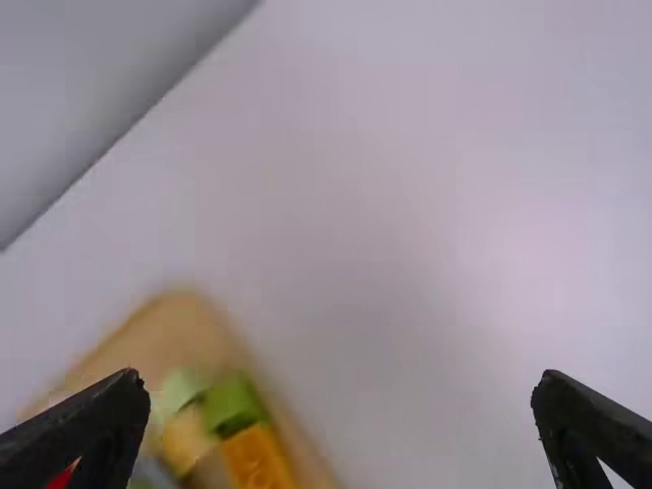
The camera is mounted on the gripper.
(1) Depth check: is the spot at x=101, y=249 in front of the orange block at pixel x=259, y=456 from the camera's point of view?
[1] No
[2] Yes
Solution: 1
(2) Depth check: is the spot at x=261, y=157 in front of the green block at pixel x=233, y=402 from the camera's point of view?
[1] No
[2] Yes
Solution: 1
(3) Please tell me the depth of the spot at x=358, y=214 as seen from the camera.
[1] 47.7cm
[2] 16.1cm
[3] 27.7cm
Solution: 3
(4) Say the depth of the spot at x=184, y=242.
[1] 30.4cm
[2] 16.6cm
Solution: 1
